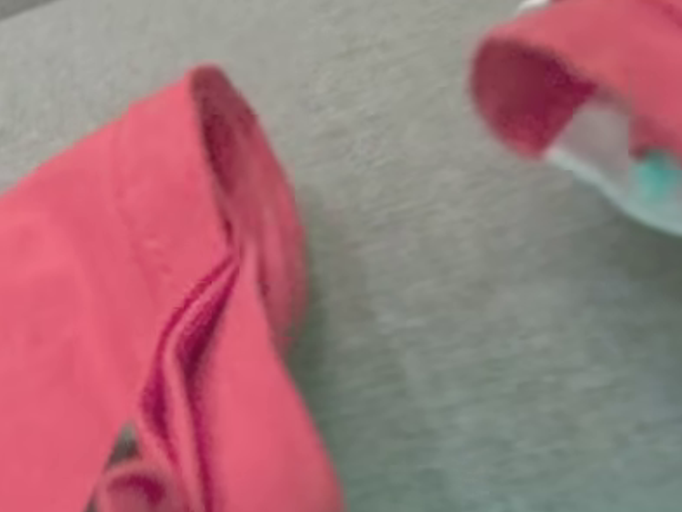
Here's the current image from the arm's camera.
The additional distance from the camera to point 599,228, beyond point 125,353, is 2.8 cm.
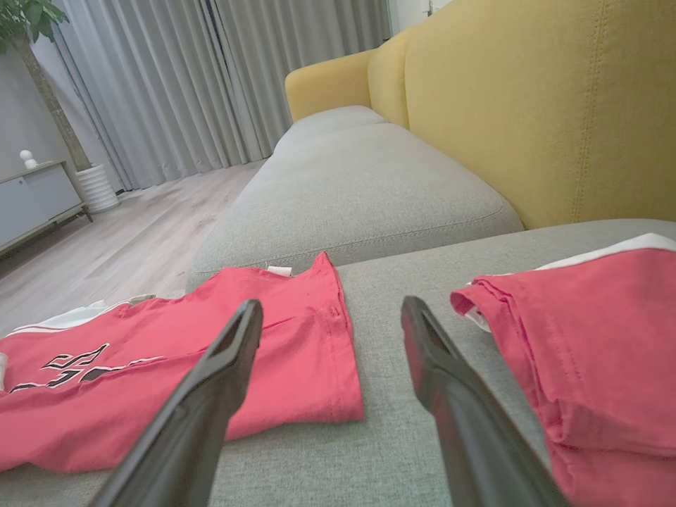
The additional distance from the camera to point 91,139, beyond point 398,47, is 183.7 cm.
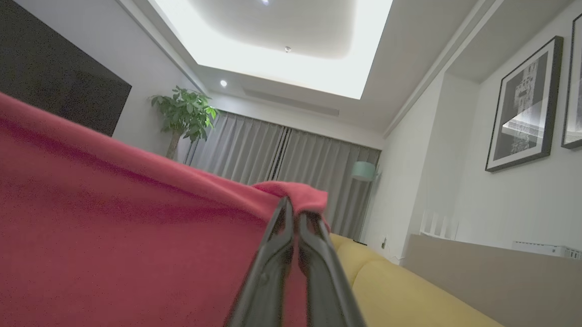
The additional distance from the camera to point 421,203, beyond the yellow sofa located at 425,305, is 104.8 cm.
